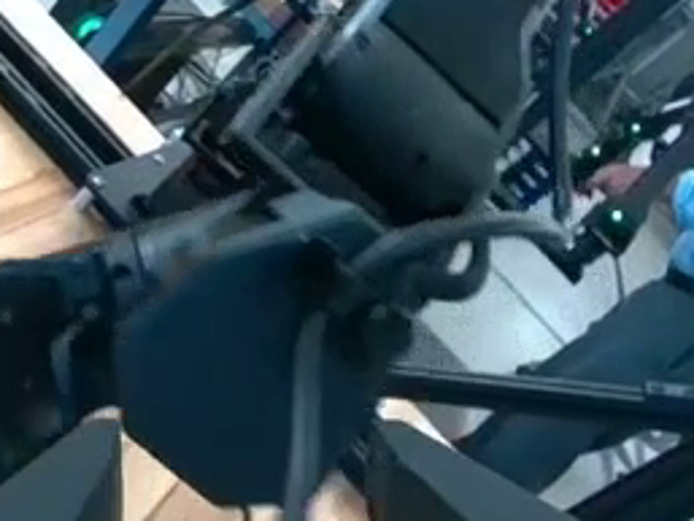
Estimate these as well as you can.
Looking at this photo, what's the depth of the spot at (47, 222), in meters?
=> Around 0.58 meters
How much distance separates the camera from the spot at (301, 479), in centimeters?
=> Around 20 centimeters
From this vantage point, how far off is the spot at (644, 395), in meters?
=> Around 0.60 meters
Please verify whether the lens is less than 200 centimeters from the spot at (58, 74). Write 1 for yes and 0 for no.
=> 1
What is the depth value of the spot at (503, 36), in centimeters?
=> Around 30 centimeters
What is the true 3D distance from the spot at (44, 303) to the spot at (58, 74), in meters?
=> Around 0.51 meters
